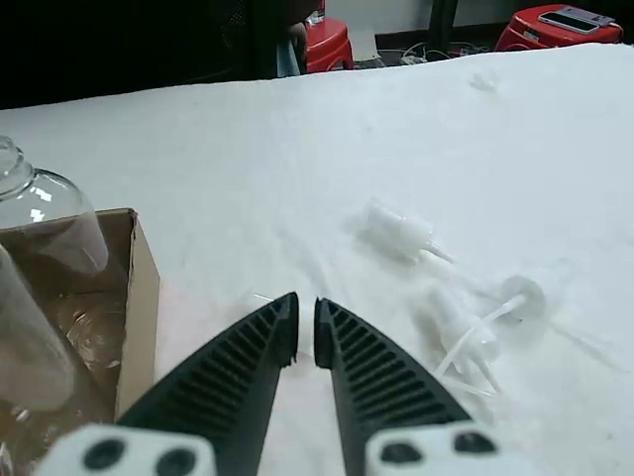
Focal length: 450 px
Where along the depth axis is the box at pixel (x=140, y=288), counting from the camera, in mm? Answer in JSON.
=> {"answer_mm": 196}
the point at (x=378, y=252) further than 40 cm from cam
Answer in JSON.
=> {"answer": false}
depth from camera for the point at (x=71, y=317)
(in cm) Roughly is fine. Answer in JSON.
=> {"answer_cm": 22}
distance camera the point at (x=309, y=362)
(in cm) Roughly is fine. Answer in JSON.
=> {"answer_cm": 21}
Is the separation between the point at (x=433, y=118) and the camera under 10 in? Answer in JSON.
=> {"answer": false}
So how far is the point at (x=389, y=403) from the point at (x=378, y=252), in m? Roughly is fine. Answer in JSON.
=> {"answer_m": 0.17}
